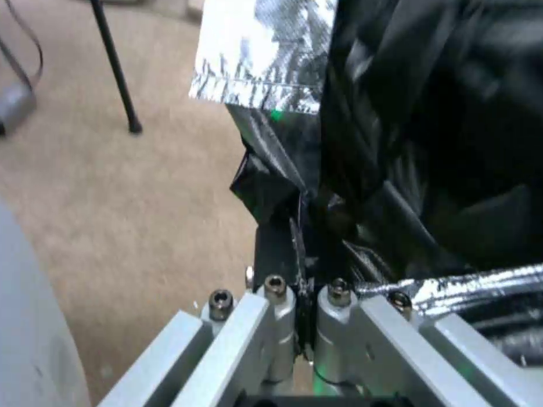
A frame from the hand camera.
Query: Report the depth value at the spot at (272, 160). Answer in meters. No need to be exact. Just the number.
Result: 0.14
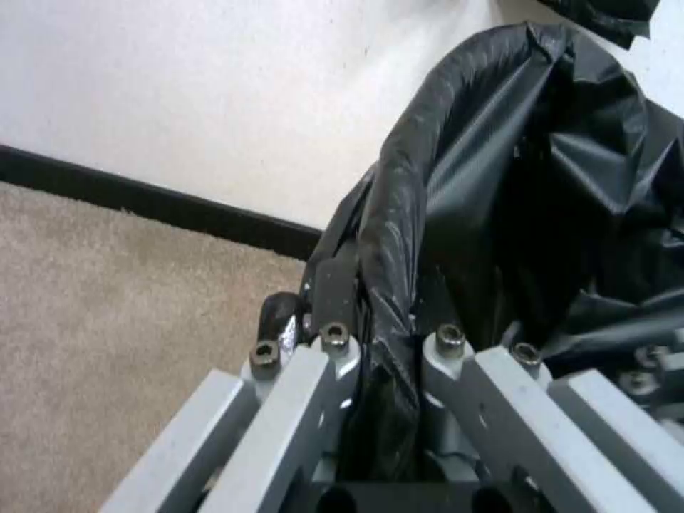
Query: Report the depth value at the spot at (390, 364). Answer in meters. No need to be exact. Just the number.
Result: 0.10
